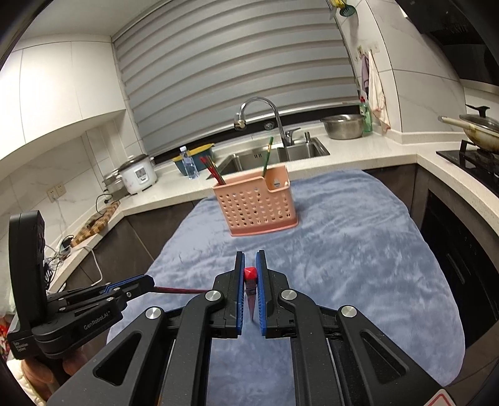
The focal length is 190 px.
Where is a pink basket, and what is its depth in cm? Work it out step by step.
Location: (255, 203)
Edge pixels: (222, 210), (291, 194)
Apparent size = sqrt((291 - 222)^2 + (210 - 194)^2) = 71 px
True size ≈ 17.9 cm
Depth = focal length * true size / apparent size = 190 * 17.9 / 71 = 47.9 cm
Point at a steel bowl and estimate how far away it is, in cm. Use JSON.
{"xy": [342, 126], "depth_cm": 85.0}
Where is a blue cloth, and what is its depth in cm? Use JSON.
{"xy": [356, 248], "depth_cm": 33.9}
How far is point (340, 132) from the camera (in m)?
0.885
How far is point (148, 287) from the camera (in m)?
0.173
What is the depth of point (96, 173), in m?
1.231
